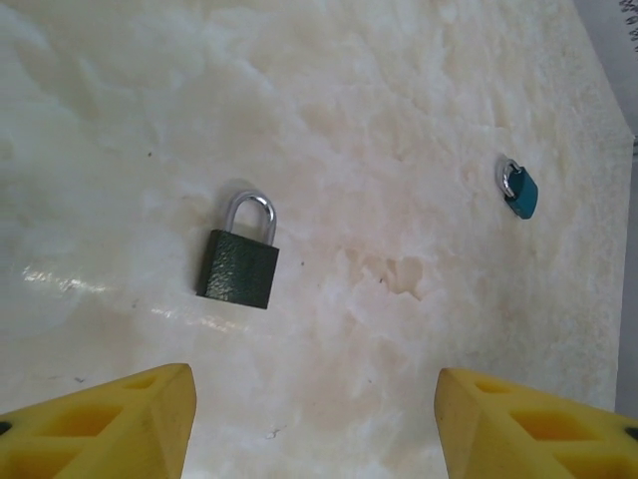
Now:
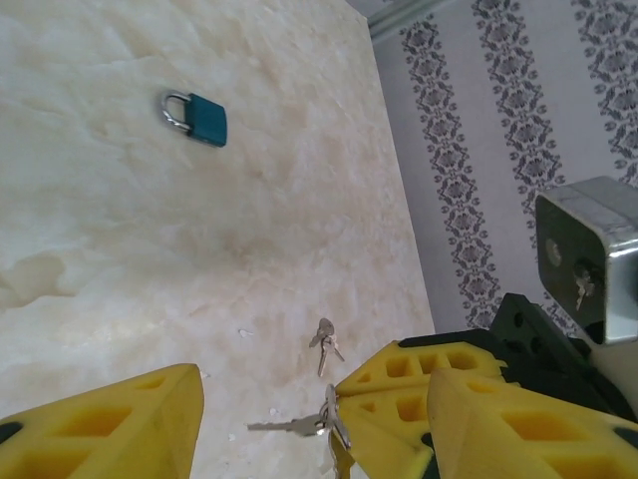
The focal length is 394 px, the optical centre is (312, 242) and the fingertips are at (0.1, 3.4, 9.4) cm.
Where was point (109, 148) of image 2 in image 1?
[465, 191]
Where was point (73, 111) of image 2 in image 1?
[457, 155]
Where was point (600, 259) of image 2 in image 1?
out of view
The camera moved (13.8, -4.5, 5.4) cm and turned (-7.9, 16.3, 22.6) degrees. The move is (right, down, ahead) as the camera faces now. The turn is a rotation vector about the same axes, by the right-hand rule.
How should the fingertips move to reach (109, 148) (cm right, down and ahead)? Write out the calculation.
Same point in image 1: (465, 191)
Lens distortion: small
Without the rotation = (465, 191) rotated by (7.9, -16.3, -22.6) degrees = (311, 107)
Disparity in x = 311 − 109 = 202 px
Pixels from centre = 311 − 312 = -1 px
Depth = (focal length × move right − pixels from centre × move ahead) ÷ disparity = (394 × 13.8 − (-1) × 5.4) ÷ 202 = (5437.2 − (-5.4)) ÷ 202 = 5442.6 ÷ 202 = 26.9 cm
Right of the camera ≈ -14.0 cm
Down from the camera ≈ -6.6 cm
From the fingertips = (right, down, depth) − fingertips = (-14.0, -6.6, 26.9) − (0.1, 3.4, 9.4) = (-14.1, -10.0, 17.5) cm
Between the fingers? no
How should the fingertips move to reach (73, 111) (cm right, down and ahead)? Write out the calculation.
Same point in image 1: (457, 155)
Lens distortion: small
Without the rotation = (457, 155) rotated by (7.9, -16.3, -22.6) degrees = (291, 75)
Disparity in x = 291 − 73 = 218 px
Pixels from centre = 291 − 312 = -21 px
Depth = (focal length × move right − pixels from centre × move ahead) ÷ disparity = (394 × 13.8 − (-21) × 5.4) ÷ 218 = (5437.2 − (-113.4)) ÷ 218 = 5550.6 ÷ 218 = 25.5 cm
Right of the camera ≈ -15.7 cm
Down from the camera ≈ -8.6 cm
From the fingertips = (right, down, depth) − fingertips = (-15.7, -8.6, 25.5) − (0.1, 3.4, 9.4) = (-15.8, -12.0, 16.1) cm
Between the fingers? no
